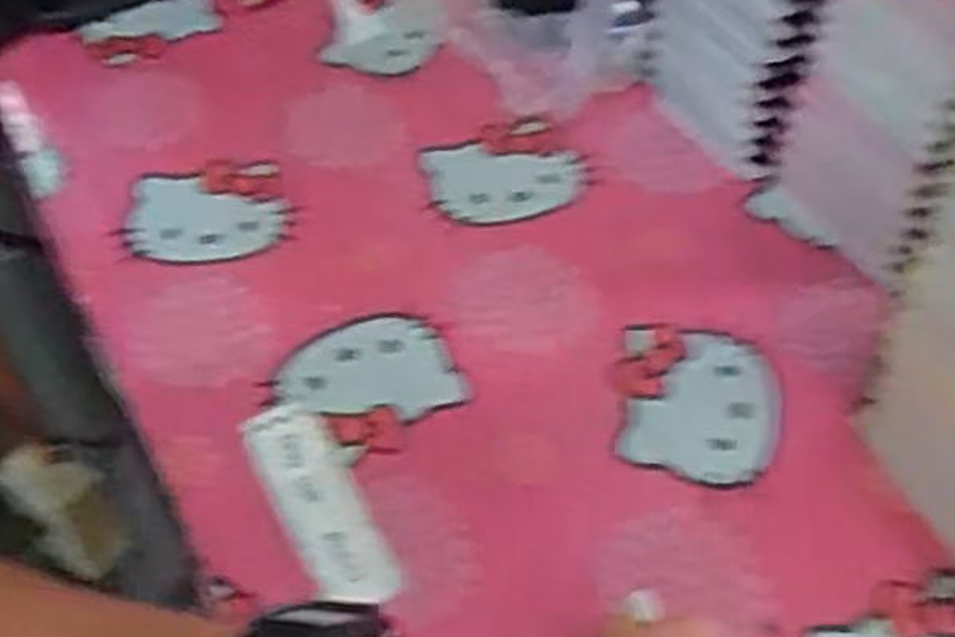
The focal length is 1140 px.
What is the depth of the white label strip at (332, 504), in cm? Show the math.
Endpoints: (269, 407), (371, 605)
Real size ~ 9.2 cm
Size in the image = sqrt((371 - 269)**2 + (605 - 407)**2) = 223 px
Distance from the camera = focal length * real size / size in the image = 1140 * 9.2 / 223 = 47.0 cm
